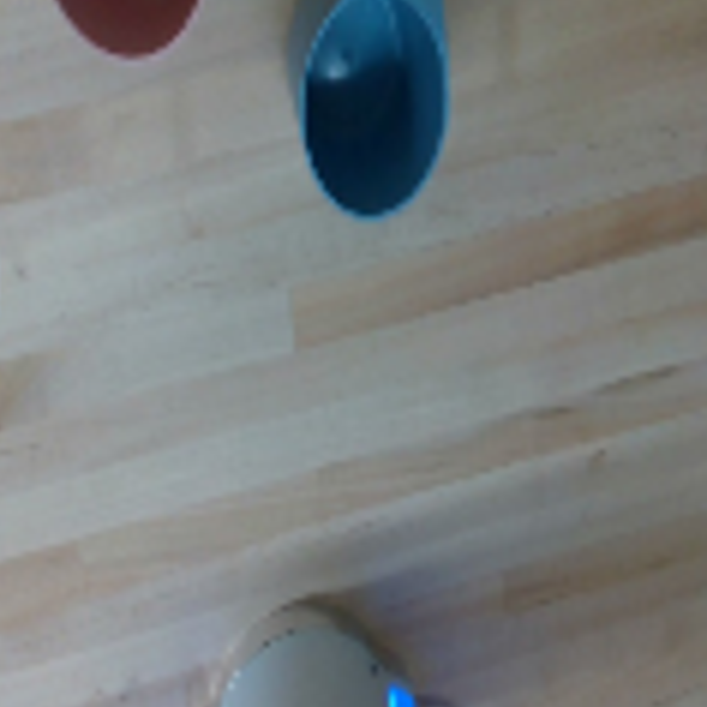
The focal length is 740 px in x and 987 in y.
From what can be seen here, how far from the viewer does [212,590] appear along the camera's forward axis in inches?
22.50

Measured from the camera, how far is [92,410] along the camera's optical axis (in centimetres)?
50.9

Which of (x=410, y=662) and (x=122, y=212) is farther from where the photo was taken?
(x=410, y=662)

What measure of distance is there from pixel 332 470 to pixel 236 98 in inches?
8.50

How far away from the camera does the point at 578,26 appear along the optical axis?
0.483m

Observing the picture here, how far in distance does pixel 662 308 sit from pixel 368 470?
0.785 ft

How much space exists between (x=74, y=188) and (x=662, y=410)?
17.71 inches

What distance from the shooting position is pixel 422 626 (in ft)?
2.027

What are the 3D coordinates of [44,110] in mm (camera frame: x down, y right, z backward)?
(-108, -183, -445)

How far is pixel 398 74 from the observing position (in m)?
0.471

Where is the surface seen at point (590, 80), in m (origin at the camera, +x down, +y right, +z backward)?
(-0.136, 0.157, -0.495)

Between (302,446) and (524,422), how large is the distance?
17.2 cm

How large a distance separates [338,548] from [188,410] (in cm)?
14.7

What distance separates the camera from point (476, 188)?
506 millimetres

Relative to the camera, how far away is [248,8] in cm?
44.3

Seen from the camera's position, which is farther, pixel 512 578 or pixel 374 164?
pixel 512 578

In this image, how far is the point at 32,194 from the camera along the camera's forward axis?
0.458 meters

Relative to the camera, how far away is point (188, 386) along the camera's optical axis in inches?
20.27

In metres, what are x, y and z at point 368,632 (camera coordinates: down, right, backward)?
(0.172, 0.012, -0.610)

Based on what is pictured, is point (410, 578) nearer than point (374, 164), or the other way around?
point (374, 164)

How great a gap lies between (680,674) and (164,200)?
55.4cm
